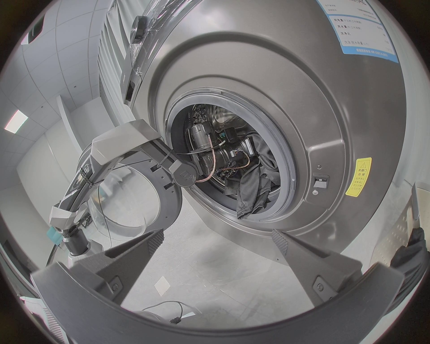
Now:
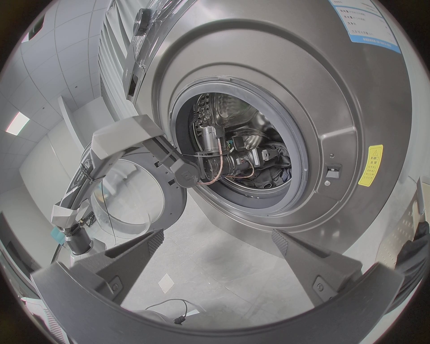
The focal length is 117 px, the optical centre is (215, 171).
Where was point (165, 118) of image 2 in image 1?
[161, 124]
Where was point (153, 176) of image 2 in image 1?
[149, 180]
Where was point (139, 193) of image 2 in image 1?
[135, 197]
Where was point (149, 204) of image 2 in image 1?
[145, 208]
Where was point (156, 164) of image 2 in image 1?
[152, 169]
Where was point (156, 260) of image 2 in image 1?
[151, 262]
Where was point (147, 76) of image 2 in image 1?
[144, 83]
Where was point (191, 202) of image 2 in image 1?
[186, 206]
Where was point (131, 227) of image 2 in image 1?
[127, 229]
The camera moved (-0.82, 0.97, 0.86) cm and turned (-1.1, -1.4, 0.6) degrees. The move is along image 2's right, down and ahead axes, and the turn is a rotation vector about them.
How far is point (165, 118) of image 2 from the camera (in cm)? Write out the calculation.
Match in image 1: (161, 124)
Lens distortion: too large to triangulate
Estimated depth ~ 27.4 cm
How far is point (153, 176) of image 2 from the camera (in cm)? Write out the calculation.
Match in image 1: (149, 180)
Lens distortion: too large to triangulate
Estimated depth ~ 35.6 cm
